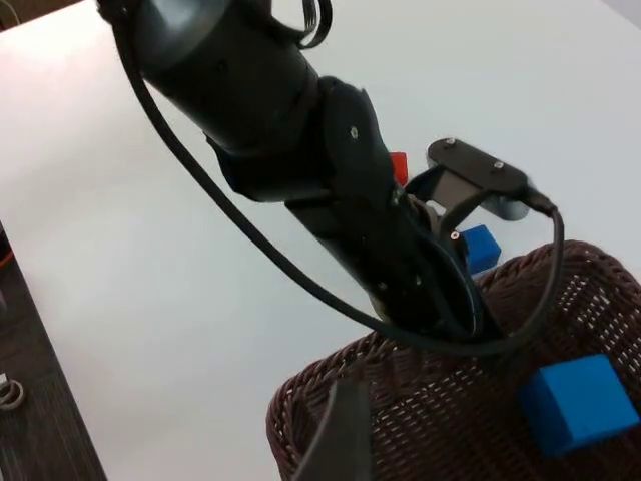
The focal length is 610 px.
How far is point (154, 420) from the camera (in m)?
0.481
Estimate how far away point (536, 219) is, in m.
0.572
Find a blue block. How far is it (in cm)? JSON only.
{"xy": [580, 401], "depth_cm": 41.4}
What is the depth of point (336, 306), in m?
0.398
